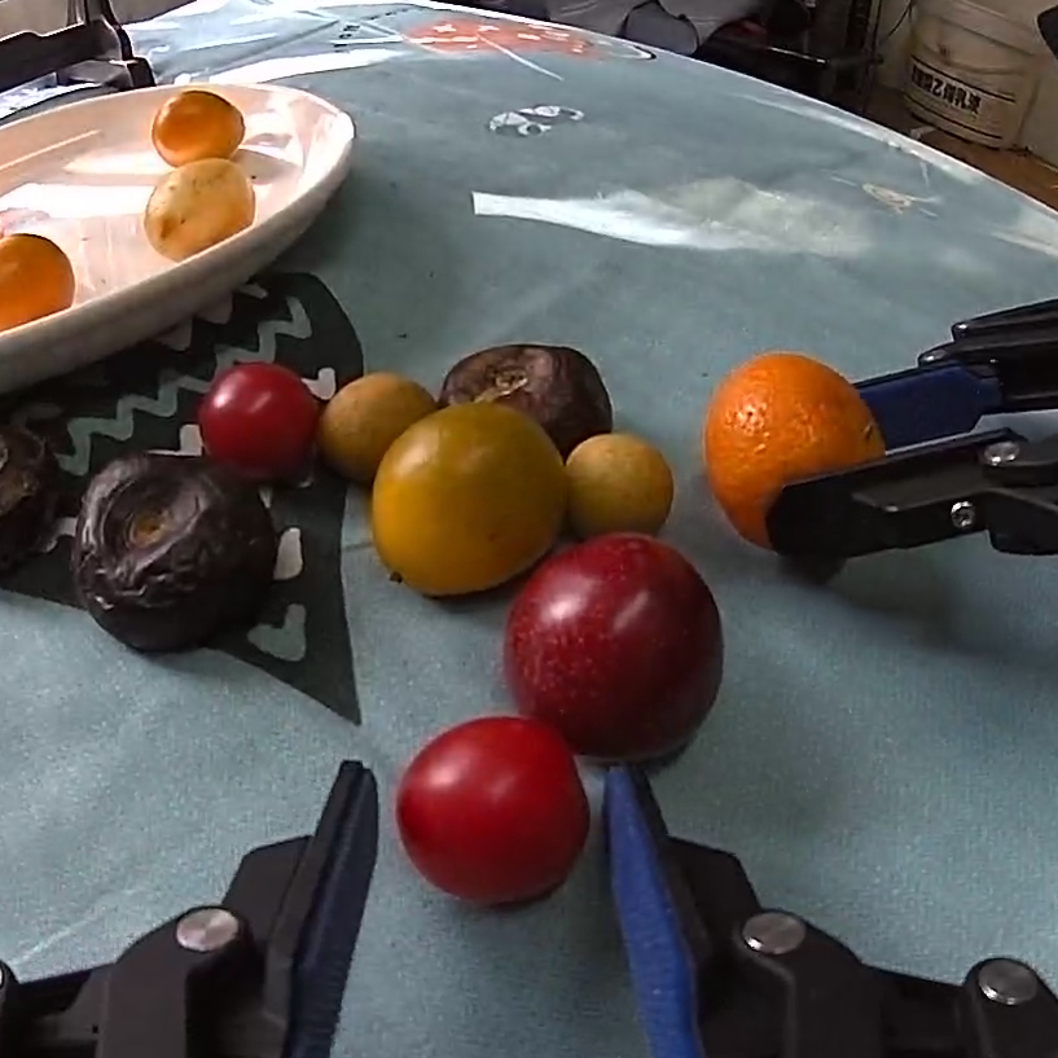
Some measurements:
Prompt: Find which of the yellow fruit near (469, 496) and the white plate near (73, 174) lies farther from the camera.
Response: the white plate

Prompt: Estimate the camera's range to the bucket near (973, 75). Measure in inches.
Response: about 37.4 in

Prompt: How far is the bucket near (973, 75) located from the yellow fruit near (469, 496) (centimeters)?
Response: about 141.2 cm

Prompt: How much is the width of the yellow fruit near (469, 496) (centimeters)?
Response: about 3.9 cm

